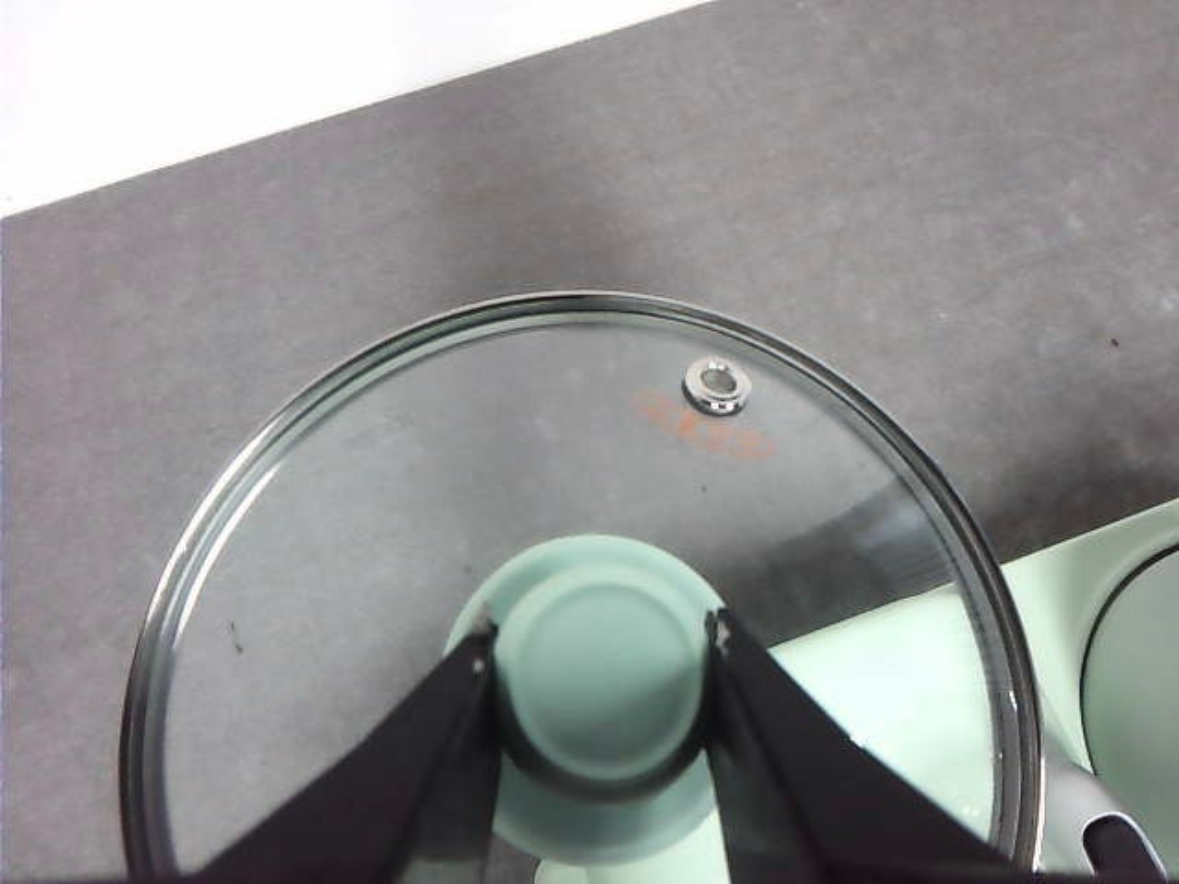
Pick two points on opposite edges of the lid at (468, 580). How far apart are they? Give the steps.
Real size ≈ 15.2 cm
Opposite edges: (160, 585), (998, 574)
Apparent size = √((998 − 160)² + (585 − 574)²) = 838 px
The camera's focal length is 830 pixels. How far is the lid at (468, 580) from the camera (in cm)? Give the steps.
Depth = focal length × real size ÷ apparent size = 830 × 15.2 ÷ 838 = 15.1 cm
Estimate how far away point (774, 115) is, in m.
0.48
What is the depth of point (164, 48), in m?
0.41
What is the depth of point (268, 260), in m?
0.46
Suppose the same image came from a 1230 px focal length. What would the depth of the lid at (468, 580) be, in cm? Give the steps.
Depth = focal length × real size ÷ apparent size = 1230 × 15.2 ÷ 838 = 22.3 cm
